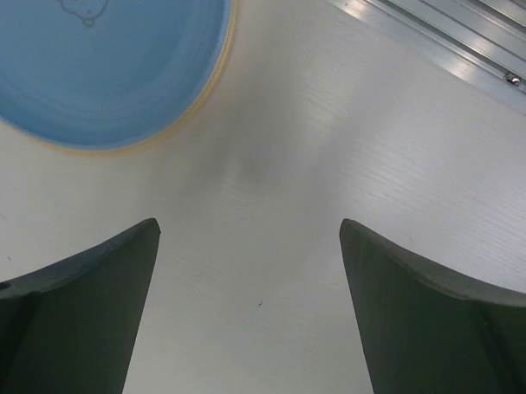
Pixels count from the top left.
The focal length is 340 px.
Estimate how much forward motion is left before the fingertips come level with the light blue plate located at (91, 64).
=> 133 mm
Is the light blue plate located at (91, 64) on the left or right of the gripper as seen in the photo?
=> left
